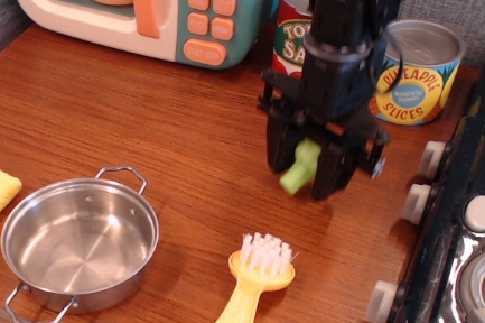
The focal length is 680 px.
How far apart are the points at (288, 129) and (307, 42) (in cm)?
7.5
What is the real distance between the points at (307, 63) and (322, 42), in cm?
2.0
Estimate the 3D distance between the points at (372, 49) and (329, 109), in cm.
4.3
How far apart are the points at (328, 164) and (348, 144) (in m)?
0.019
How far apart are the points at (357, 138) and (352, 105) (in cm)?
2.3
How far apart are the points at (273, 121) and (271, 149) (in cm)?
2.4
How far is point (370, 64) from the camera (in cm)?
42.4
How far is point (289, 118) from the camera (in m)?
0.460
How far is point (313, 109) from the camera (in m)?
0.435
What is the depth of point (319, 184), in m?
0.458
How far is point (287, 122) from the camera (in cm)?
46.1
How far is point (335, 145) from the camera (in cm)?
43.4
